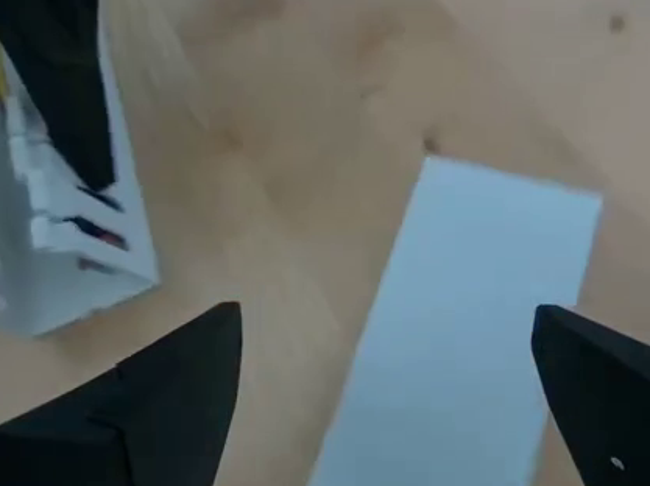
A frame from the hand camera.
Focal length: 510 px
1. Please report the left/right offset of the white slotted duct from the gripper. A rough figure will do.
12 cm to the left.
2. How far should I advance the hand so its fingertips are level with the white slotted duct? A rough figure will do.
7 cm.
